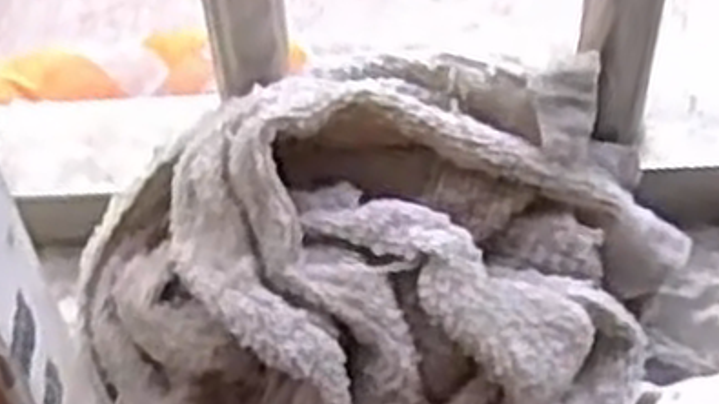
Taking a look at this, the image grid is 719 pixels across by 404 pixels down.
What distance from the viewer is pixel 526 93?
371 millimetres

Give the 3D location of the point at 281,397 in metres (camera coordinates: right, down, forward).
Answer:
(-0.019, 0.048, 0.341)

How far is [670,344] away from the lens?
392 mm

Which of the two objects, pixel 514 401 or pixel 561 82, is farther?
pixel 561 82

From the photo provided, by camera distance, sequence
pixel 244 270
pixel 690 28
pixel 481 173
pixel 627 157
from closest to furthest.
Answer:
pixel 244 270 < pixel 481 173 < pixel 627 157 < pixel 690 28

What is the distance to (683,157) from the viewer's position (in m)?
0.42

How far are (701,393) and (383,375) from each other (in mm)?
109

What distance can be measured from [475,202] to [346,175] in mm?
34

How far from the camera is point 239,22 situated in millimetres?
371

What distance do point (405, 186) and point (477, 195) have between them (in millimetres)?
19

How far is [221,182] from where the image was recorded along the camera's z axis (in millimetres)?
346

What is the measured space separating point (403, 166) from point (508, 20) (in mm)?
1375

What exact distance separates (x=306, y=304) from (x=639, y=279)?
0.344 ft

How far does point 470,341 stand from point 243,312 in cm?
5.4

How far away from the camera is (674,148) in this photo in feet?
1.38

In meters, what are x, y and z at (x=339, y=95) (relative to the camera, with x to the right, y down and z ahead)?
(-0.005, -0.026, 0.344)

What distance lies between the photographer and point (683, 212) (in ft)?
1.41

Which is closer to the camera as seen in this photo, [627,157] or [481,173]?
[481,173]

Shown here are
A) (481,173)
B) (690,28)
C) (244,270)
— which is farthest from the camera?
(690,28)

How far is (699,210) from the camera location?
16.91 inches

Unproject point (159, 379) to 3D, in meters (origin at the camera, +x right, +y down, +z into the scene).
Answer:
(-0.051, 0.045, 0.355)

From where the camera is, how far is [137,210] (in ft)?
1.21

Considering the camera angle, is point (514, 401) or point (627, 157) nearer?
point (514, 401)
